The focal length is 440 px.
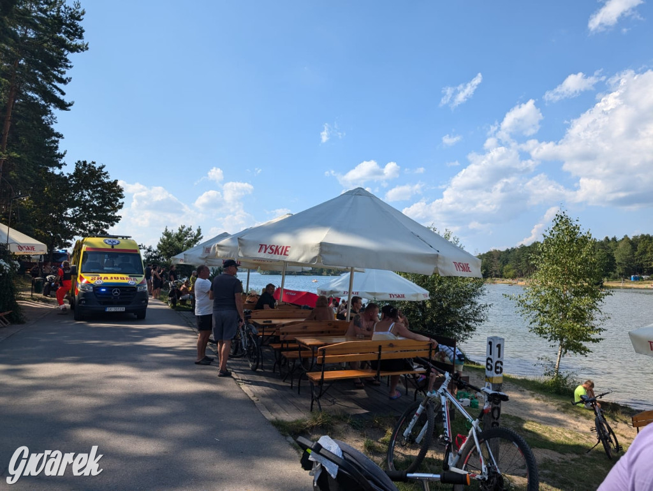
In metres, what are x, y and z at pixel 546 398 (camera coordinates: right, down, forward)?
(5.45, 3.81, 10.99)

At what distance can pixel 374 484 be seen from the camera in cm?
186

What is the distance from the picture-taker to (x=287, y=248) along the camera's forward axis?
20.7 feet

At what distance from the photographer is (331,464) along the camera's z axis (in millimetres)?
1823

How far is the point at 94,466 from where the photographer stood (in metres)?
3.89

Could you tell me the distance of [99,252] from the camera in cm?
1398

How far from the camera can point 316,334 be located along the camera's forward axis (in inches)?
304

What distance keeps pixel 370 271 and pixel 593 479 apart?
8.94m

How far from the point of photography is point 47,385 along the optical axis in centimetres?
620

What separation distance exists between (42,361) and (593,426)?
10606 millimetres

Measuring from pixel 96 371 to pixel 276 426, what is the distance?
12.1ft

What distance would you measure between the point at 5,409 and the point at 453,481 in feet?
17.3

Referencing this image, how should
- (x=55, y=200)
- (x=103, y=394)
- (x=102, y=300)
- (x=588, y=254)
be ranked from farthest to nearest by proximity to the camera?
(x=55, y=200), (x=588, y=254), (x=102, y=300), (x=103, y=394)

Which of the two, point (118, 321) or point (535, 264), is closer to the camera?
point (118, 321)

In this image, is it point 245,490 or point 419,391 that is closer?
point 245,490

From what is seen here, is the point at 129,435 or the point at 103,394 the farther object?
the point at 103,394

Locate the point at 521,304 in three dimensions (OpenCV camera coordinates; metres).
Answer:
(8.49, 2.57, 19.30)

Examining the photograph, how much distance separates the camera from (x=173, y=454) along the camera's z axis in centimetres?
420

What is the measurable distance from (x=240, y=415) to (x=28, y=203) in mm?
30335

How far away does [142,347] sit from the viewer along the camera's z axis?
30.6ft

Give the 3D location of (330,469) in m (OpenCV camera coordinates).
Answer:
(0.02, 0.92, 1.82)

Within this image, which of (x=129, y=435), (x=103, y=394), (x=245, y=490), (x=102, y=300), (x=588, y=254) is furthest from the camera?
(x=588, y=254)

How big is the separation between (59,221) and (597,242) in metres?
31.4
